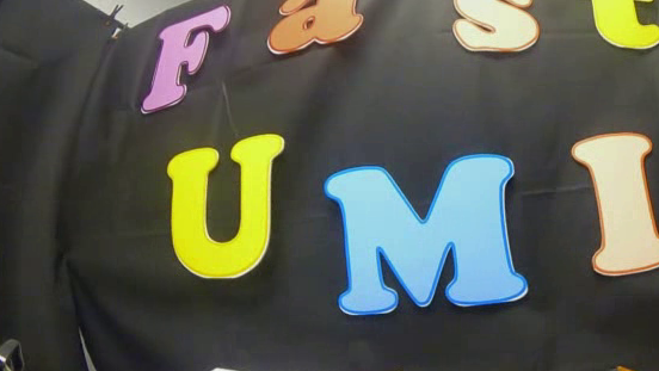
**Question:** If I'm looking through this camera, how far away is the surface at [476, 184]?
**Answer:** It's about 638 mm away.

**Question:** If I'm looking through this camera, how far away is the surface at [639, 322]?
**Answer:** It's about 465 mm away.

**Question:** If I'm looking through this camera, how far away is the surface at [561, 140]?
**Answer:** It's about 598 mm away.

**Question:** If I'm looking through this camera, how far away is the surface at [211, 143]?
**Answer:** It's about 834 mm away.

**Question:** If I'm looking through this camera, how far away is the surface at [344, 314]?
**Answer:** It's about 679 mm away.

